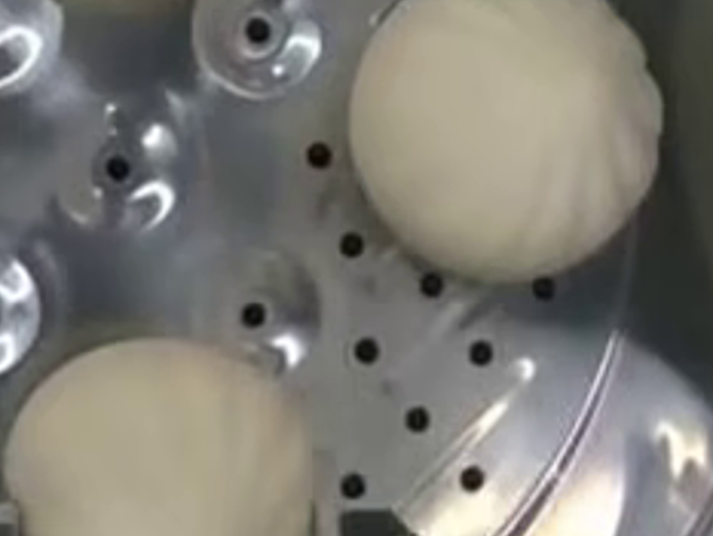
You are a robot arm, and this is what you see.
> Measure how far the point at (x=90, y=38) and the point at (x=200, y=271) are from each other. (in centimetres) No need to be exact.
Close to 6 cm.
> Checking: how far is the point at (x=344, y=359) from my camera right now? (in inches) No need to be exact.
Roughly 11 in from the viewpoint.
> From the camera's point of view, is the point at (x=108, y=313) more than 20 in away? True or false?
false
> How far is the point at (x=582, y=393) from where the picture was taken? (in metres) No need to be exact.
Its depth is about 0.28 m.
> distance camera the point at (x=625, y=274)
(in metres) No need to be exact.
0.28 m.
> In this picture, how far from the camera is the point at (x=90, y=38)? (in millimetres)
About 246 mm.
